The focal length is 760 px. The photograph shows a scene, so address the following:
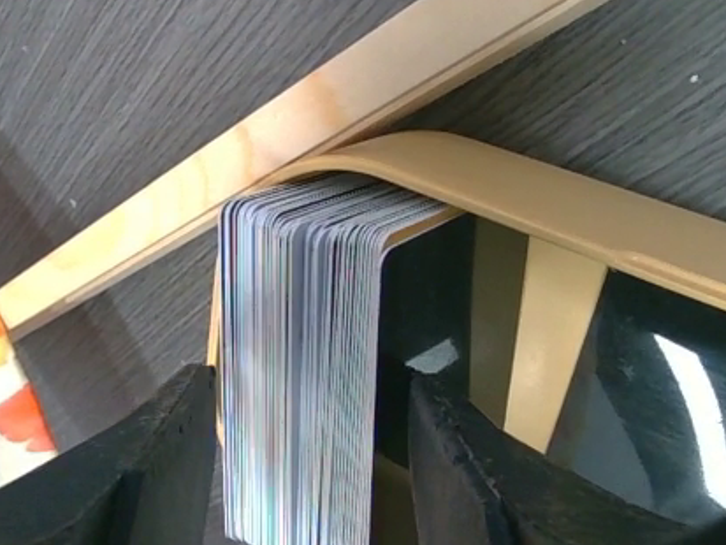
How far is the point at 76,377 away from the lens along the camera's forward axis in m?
0.30

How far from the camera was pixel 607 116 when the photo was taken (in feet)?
0.53

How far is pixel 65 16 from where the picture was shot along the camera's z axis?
0.772ft

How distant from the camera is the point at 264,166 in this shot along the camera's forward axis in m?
0.16

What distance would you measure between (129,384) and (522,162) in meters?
0.18

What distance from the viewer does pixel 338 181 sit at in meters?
0.16

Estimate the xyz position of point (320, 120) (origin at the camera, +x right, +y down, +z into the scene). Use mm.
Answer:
(-8, -29, 146)

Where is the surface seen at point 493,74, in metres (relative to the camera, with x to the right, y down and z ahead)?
(0.029, -0.044, 0.170)

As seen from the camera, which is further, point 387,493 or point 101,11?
point 101,11

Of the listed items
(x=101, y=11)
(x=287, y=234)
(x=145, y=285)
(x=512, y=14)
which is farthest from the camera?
(x=145, y=285)

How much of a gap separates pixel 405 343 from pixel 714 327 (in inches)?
2.56

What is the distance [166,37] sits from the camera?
8.50 inches

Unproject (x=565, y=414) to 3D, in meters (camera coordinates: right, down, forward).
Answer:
(0.049, 0.034, 0.185)

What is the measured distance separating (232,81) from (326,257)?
8.8 cm

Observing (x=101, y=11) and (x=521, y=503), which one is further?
(x=101, y=11)

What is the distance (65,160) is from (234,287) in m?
0.14

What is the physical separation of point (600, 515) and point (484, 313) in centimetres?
10.4

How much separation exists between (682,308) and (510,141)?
0.05m

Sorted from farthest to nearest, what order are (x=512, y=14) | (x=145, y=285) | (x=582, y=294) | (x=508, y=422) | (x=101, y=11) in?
(x=145, y=285) → (x=101, y=11) → (x=508, y=422) → (x=582, y=294) → (x=512, y=14)

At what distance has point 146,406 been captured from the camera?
4.52 inches

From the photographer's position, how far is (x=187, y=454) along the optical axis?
10.8 centimetres

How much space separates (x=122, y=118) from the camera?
237mm

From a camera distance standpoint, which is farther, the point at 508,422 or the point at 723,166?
the point at 508,422
